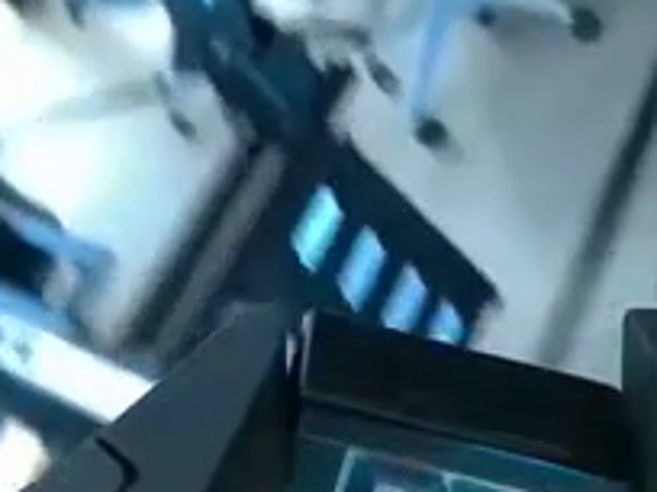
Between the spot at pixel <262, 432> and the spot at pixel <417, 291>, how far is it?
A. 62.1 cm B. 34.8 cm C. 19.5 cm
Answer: A.
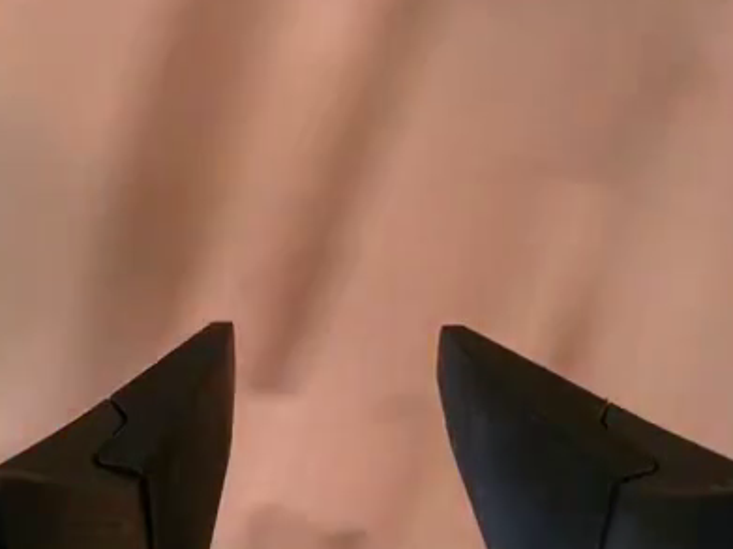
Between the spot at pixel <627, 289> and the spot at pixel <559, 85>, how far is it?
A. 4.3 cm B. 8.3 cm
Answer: B.
